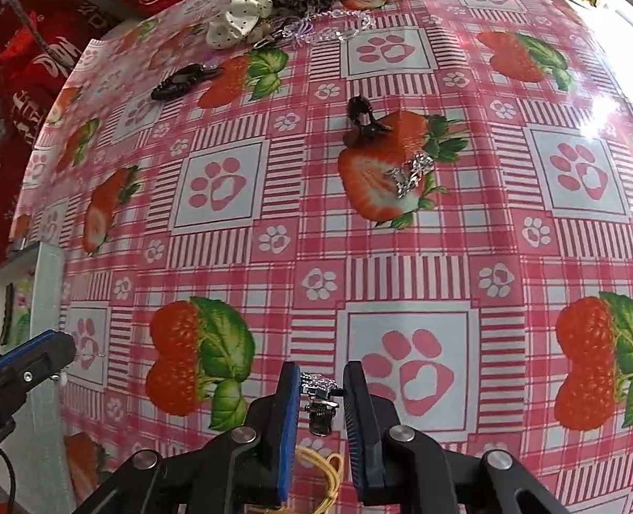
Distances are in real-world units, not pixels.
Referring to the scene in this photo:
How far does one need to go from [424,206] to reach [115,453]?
0.928 ft

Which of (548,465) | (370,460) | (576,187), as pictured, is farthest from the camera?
(576,187)

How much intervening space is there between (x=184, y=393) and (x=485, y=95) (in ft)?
0.957

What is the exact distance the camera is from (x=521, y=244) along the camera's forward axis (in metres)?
0.156

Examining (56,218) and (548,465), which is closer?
(548,465)

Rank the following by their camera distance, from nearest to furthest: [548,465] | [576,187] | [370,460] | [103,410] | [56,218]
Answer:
[370,460]
[548,465]
[576,187]
[103,410]
[56,218]

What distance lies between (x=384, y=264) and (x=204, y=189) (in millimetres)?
141

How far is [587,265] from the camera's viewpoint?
142mm

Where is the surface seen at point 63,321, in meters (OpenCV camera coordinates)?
(-0.244, 0.054, 0.238)

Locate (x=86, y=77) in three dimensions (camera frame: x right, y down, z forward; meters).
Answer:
(-0.408, -0.338, 0.408)

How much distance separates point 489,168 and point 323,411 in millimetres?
165

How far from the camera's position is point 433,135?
0.192 m

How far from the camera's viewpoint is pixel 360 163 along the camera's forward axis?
19.9 centimetres

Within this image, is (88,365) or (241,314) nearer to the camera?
(241,314)

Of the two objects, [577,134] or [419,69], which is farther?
[419,69]

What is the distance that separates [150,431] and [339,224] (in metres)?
0.190

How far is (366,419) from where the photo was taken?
0.251 feet

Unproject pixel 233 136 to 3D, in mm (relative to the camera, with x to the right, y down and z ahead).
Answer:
(-64, -95, 236)

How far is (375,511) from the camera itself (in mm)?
132

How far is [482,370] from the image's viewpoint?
0.471 ft

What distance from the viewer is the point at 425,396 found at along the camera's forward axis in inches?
5.78

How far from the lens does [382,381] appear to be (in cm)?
15.5

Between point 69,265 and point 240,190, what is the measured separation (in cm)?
20.3
